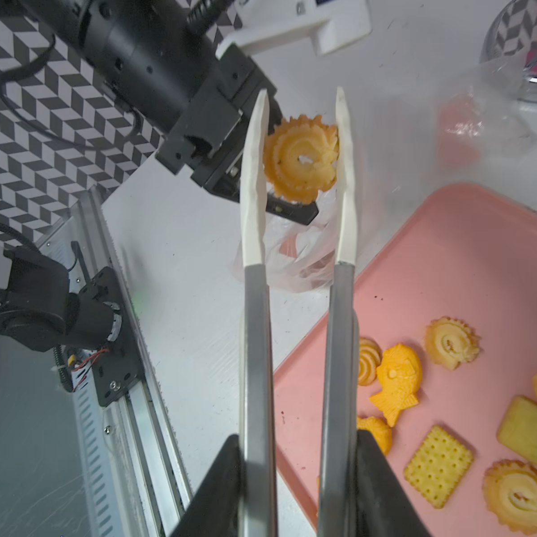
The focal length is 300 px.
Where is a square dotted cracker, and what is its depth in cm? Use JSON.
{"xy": [438, 465], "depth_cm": 22.8}
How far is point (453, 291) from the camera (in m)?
0.273
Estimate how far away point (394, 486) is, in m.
0.069
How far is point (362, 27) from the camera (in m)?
0.171
